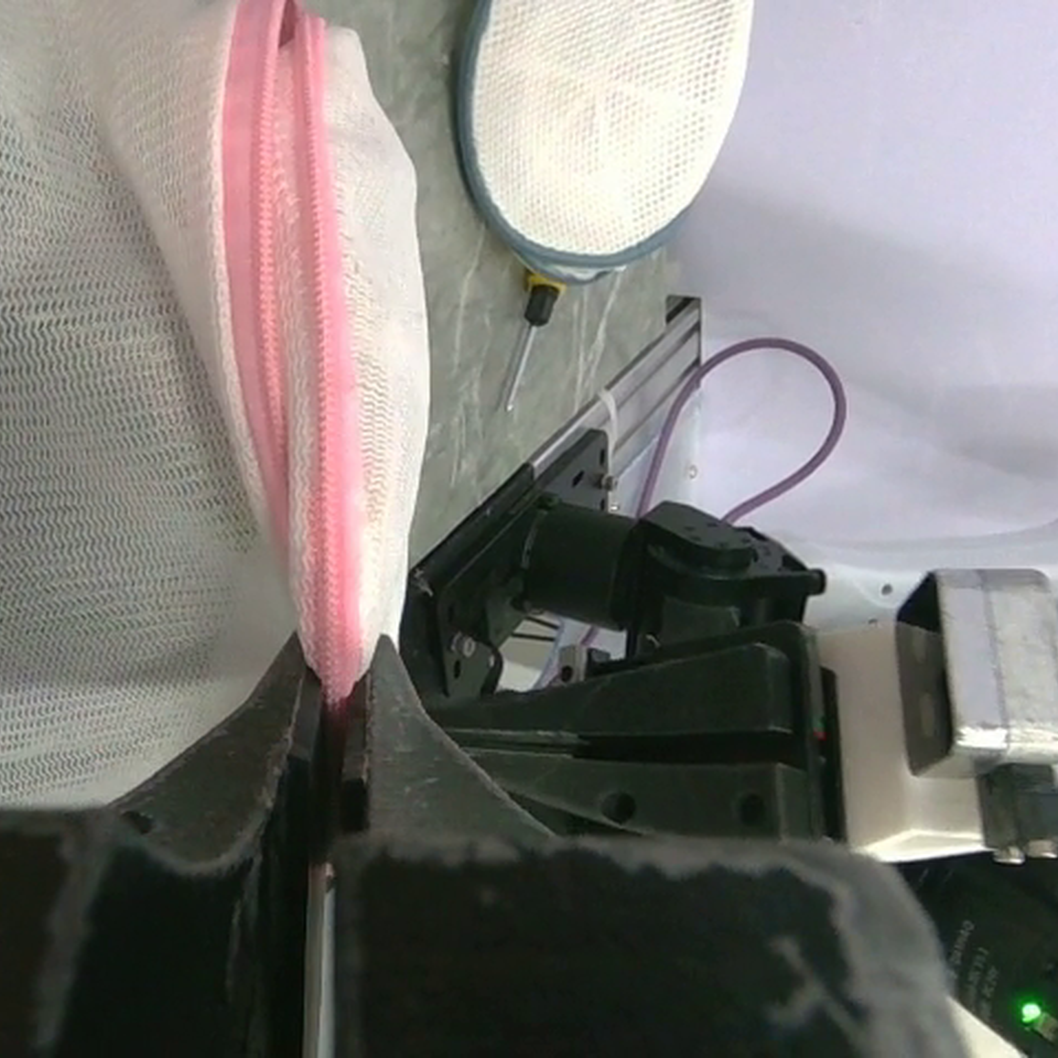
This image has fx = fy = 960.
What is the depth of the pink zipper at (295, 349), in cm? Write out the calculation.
Real span ≈ 1.5 cm
Endpoints: (236, 355), (348, 345)
Apparent span = √((348 − 236)² + (355 − 345)²) = 112 px
Distance = focal length × real span / apparent span = 960 × 1.5 / 112 = 12.9 cm
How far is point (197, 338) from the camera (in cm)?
12.5
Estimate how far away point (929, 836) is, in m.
0.222
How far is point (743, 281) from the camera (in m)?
0.683
